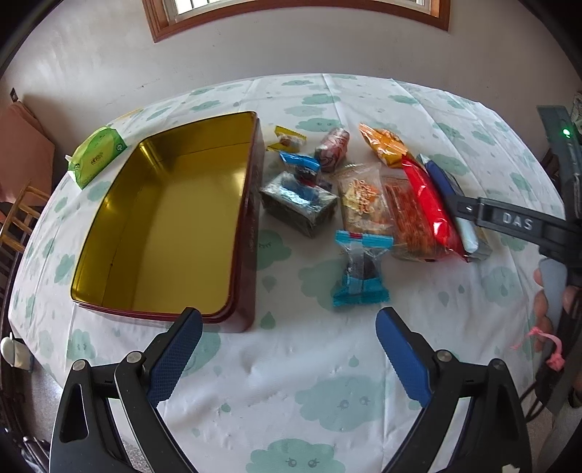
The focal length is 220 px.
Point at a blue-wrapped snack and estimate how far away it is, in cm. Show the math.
Location: (362, 286)
Endpoints: (361, 304), (364, 233)
Size in pixels = sqrt((364 - 361)**2 + (304 - 233)**2) = 71 px
Physical size ~ 5.3 cm
Distance from the camera = focal length * physical size / size in pixels = 220 * 5.3 / 71 = 16.4 cm
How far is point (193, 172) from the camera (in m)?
0.26
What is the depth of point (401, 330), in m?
0.09
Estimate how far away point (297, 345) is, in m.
0.15
